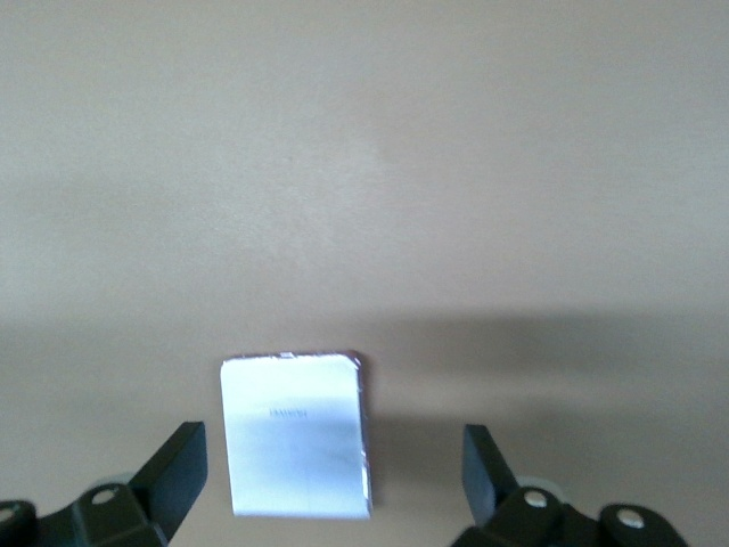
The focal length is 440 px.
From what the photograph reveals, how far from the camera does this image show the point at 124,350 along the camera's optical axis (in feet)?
0.83

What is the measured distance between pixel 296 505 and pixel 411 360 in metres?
0.10

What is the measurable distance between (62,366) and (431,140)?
0.820ft

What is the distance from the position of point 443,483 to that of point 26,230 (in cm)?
28.1

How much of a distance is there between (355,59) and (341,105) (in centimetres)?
2.5

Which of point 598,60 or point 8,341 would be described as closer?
point 598,60

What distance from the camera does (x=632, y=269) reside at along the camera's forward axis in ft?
0.72

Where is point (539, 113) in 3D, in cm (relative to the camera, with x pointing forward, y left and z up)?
(22.1, -8.7, 8.2)

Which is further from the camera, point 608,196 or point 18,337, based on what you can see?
point 18,337

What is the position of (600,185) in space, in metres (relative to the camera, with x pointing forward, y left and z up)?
(0.219, -0.117, 0.045)

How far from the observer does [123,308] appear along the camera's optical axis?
25.4cm

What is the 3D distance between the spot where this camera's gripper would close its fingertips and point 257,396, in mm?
81

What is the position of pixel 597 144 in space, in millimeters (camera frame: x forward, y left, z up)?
(218, -115, 65)

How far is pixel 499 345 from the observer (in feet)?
0.75

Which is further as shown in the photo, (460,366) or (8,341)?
(8,341)

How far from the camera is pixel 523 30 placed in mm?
221

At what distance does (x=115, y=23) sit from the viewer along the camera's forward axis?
0.25 m

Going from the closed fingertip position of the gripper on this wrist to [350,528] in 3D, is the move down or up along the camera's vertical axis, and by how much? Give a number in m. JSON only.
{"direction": "down", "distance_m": 0.080}

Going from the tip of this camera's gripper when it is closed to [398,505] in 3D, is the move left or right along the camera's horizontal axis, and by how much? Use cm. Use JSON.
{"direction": "right", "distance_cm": 2.7}

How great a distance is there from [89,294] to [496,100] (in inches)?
9.90

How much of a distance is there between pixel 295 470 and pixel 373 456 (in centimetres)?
4.2

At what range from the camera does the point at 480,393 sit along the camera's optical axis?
23.0cm

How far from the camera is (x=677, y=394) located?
0.714 ft

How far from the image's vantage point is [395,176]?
231 mm

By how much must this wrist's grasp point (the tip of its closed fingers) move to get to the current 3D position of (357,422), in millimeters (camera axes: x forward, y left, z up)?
(61, -6, -15)
